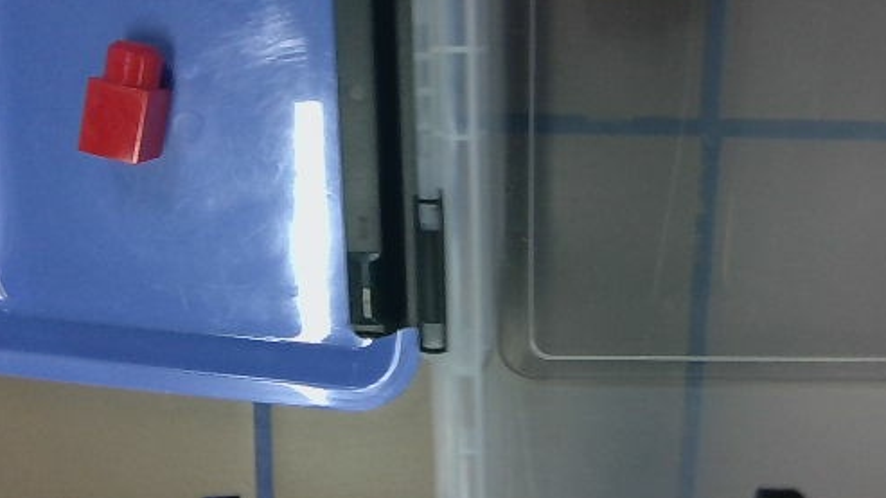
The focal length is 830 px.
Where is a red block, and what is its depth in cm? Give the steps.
Pixel: (126, 101)
Opposite edges: (119, 159), (135, 44)
Span in the image = sqrt((135 - 119)**2 + (159 - 44)**2) = 116 px
Physical span ~ 5.8 cm
Distance = focal length * physical span / span in the image = 830 * 5.8 / 116 = 41.5 cm
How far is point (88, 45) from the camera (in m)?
0.436
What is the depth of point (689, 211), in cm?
44.0
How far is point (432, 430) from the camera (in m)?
0.473
